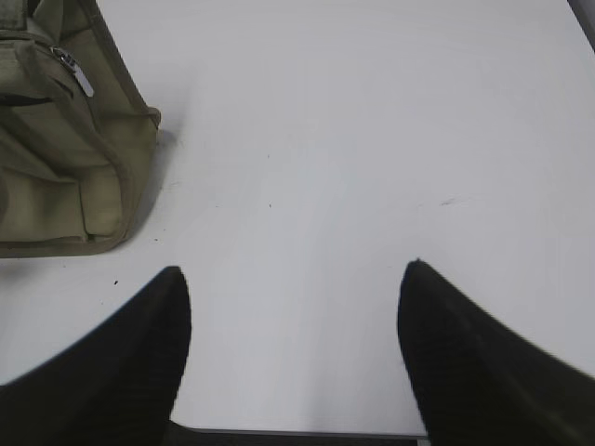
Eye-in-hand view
[request] How much distance separates the camera from the bag seen at (57,158)?
[reply] About 331 mm
[request] Does the surface at (512,131) lie farther from the camera than the surface at (328,277)? Yes or no?
[reply] Yes
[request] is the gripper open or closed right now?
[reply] the gripper is open, with a wide gap between its fingers.
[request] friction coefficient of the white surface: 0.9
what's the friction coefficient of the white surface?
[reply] the white surface has a friction coefficient of 0.9.
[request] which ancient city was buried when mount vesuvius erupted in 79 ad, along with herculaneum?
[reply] pompeii was buried by that eruption.
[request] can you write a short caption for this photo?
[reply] an olive green bag sits at the edge of a mostly bare white surface, with two dark gripper fingers in front.
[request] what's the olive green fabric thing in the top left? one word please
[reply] bag
